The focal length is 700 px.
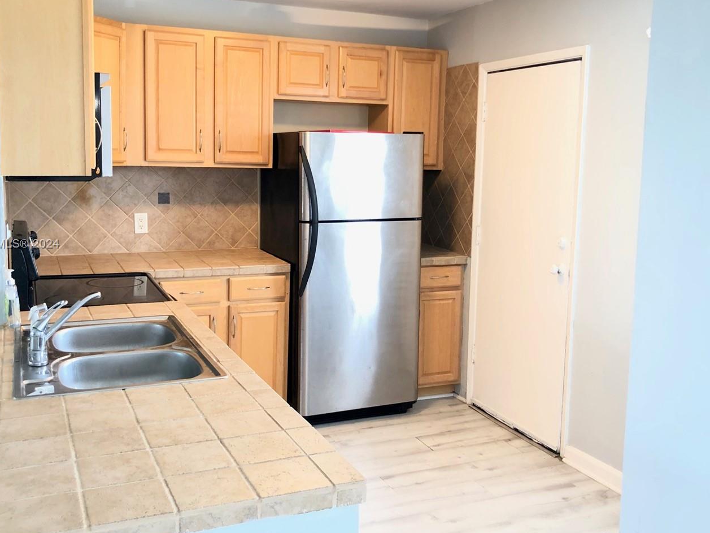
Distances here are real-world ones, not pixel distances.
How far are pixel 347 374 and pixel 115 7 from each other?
247 cm

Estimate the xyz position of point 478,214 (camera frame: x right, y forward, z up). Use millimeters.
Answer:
(746, 4252, 315)

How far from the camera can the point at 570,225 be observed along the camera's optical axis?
3541mm

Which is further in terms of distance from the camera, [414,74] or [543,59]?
[414,74]

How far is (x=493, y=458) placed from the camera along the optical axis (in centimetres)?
365

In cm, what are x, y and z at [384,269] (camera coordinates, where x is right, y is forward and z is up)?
(17, 400, -1)

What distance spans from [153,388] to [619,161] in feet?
7.85

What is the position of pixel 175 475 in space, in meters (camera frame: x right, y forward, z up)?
(-0.34, 1.33, -0.40)

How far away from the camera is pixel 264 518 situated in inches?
51.0

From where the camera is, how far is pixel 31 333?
6.36 feet

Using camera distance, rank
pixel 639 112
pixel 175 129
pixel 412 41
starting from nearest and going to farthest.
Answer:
pixel 639 112, pixel 175 129, pixel 412 41

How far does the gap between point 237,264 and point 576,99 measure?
1.96 meters

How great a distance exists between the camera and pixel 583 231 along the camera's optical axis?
11.4ft

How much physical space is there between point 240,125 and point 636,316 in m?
2.77

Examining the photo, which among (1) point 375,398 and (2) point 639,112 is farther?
(1) point 375,398

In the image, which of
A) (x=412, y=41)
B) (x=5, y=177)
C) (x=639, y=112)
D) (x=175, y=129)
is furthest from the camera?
(x=412, y=41)

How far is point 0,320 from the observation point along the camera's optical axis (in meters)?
2.29

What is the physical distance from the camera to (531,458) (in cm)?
366

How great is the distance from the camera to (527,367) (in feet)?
12.8

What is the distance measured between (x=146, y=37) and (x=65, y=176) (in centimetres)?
168

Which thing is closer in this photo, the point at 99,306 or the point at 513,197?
the point at 99,306

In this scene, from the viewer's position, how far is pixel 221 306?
3827mm

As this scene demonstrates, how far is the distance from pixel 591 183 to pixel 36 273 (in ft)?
8.29
